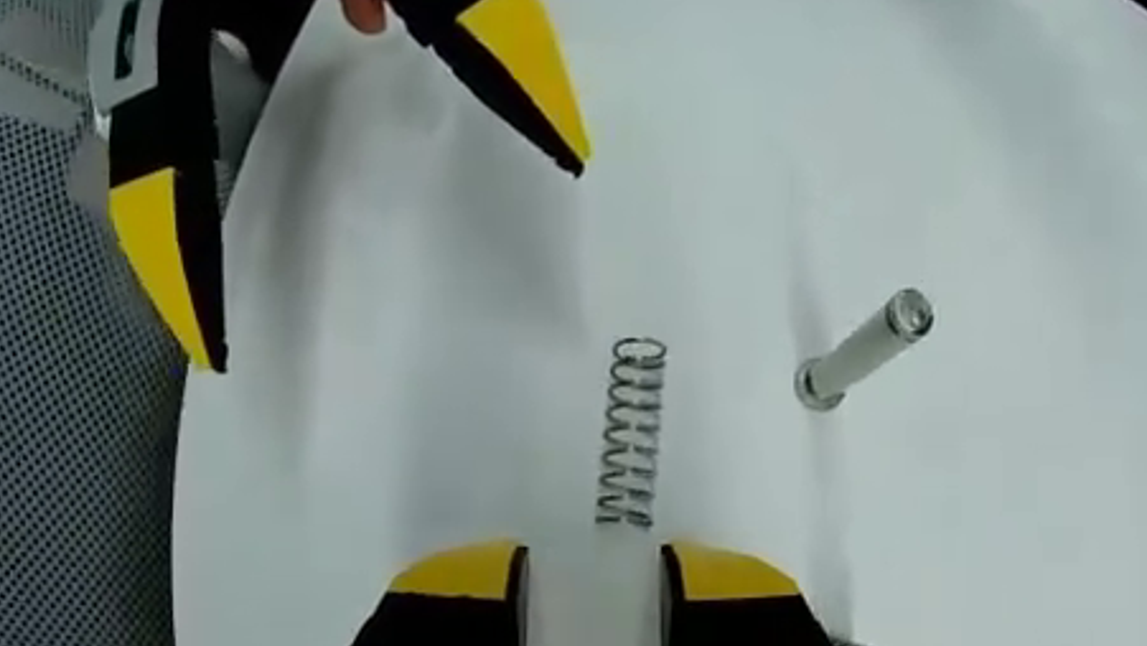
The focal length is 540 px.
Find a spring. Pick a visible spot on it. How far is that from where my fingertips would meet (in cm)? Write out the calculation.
Where the fingertips would meet: at (591, 560), depth ~ 12.5 cm
Spring: at (631, 436), depth ~ 15.1 cm
Ahead = object depth - fingertip depth = 15.1 - 12.5 = 2.6 cm
Right of the fingertips ~ 1.2 cm
Down from the fingertips ~ -2.7 cm
Straight-line distance = sqrt(ahead**2 + right**2 + down**2) = sqrt(2.6**2 + 1.2**2 + (-2.7)**2) = 3.9 cm
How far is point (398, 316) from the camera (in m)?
0.17
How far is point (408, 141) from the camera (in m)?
0.20
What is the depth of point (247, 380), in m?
0.16
